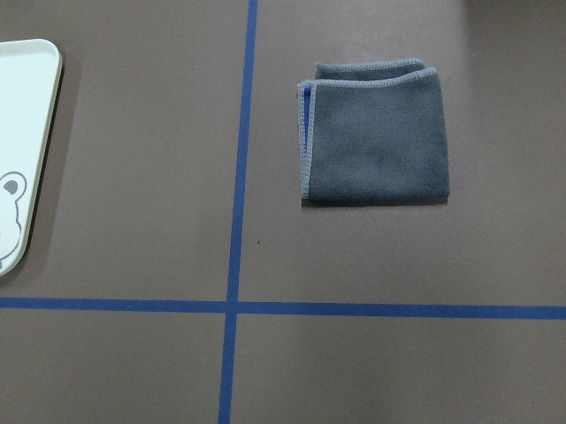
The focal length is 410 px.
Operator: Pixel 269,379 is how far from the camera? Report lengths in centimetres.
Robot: ~33.0 cm
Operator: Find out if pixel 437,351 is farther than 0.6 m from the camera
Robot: no
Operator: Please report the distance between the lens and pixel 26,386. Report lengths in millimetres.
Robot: ~358 mm
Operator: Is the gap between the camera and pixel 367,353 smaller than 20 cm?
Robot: no
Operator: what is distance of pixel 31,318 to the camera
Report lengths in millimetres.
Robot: ~375 mm
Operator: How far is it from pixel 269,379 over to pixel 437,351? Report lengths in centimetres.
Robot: ~13.4 cm
